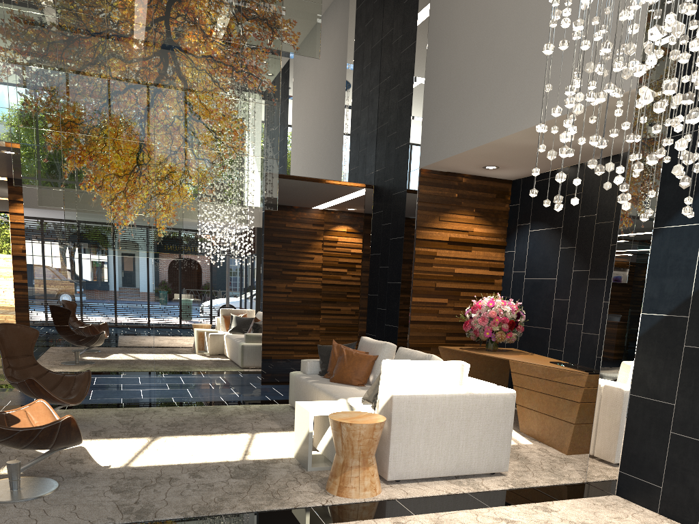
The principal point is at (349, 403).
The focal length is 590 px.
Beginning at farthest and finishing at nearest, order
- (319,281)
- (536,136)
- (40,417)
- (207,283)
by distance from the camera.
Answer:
1. (319,281)
2. (207,283)
3. (536,136)
4. (40,417)

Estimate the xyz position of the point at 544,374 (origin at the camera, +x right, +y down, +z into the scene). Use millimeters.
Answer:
(1865, -272, 5634)

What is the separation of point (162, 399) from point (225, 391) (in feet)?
3.04

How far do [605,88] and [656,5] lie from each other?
2572mm

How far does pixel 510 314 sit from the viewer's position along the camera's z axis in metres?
6.70

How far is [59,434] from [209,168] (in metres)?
4.05

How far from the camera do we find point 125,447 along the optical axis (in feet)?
15.8

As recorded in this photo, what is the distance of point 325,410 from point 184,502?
1260 millimetres

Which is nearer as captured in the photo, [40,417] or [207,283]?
[40,417]

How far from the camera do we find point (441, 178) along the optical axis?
7.01 metres

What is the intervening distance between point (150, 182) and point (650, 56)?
555 centimetres

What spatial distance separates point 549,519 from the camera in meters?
3.70

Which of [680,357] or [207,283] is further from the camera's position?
[207,283]

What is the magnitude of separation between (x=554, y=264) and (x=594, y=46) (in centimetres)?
262

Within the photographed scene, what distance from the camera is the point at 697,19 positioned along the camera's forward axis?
3555 millimetres

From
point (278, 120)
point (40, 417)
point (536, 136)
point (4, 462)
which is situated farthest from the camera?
point (278, 120)

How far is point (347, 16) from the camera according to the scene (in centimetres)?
761

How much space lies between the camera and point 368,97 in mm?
7901

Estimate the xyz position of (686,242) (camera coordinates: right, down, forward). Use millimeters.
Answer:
(2096, -1001, 3662)

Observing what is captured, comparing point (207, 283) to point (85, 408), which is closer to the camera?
point (85, 408)

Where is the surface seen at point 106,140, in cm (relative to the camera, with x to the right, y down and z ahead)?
(-252, -273, 612)

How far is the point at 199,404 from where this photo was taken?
22.0 ft

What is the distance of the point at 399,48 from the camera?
7331 millimetres
